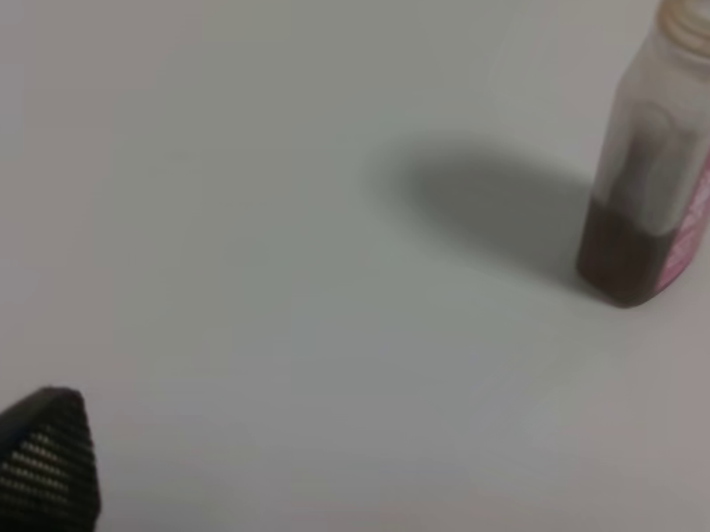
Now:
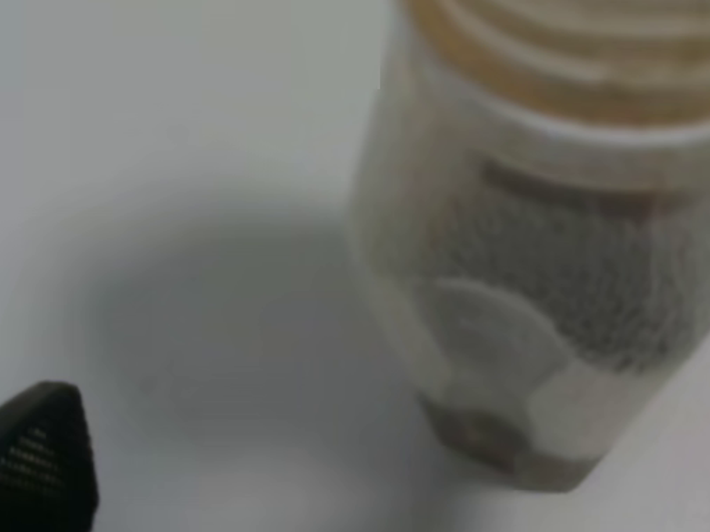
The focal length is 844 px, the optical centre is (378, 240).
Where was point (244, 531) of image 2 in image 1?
[505, 282]
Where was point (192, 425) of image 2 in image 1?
[488, 243]
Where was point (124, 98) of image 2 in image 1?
[475, 116]
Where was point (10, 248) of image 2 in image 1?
[417, 163]
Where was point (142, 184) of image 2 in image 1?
[479, 152]
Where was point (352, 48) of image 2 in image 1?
[588, 120]
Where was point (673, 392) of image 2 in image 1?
[699, 283]
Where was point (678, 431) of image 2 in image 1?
[697, 295]
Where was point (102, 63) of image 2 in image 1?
[467, 99]
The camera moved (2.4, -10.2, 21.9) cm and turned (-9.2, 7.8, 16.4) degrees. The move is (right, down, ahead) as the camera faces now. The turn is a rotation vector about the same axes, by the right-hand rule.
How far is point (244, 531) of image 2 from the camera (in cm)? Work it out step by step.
Same point in image 1: (505, 282)
Lens distortion: small
With the camera's turn undone = (505, 282) rotated by (9.2, -7.8, -16.4) degrees = (378, 127)
Disparity in y = 127 - 531 = -404 px
Pixels from centre = 127 - 240 = -113 px
Depth = (focal length * move down - pixels from centre * move ahead) / disparity = (844 * (-10.2) - (-113) * 21.9) / (-404) = (-8608.8 - (-2474.7)) / (-404) = -6134.1 / (-404) = 15.2 cm
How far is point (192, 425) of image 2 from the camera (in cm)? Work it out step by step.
Same point in image 1: (488, 243)
Lens distortion: small
With the camera's turn undone = (488, 243) rotated by (9.2, -7.8, -16.4) degrees = (351, 93)
Disparity in y = 93 - 425 = -332 px
Pixels from centre = 93 - 240 = -147 px
Depth = (focal length * move down - pixels from centre * move ahead) / disparity = (844 * (-10.2) - (-147) * 21.9) / (-332) = (-8608.8 - (-3219.3)) / (-332) = -5389.5 / (-332) = 16.2 cm
